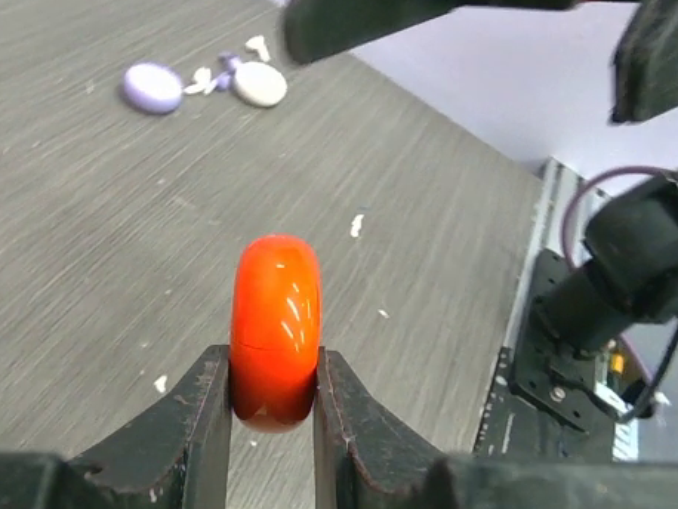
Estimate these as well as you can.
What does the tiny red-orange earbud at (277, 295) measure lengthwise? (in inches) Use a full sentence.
The span of the tiny red-orange earbud at (277, 295) along its longest direction is 1.8 inches.
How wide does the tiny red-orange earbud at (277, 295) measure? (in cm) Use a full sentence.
The real-world width of the tiny red-orange earbud at (277, 295) is close to 2.0 centimetres.
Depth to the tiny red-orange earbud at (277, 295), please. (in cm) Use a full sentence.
The range from the camera to the tiny red-orange earbud at (277, 295) is 12.6 centimetres.
